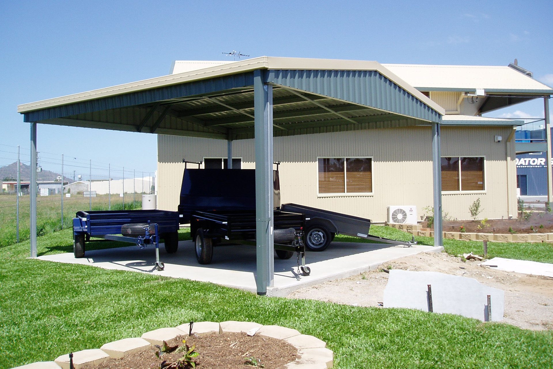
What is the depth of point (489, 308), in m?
6.262
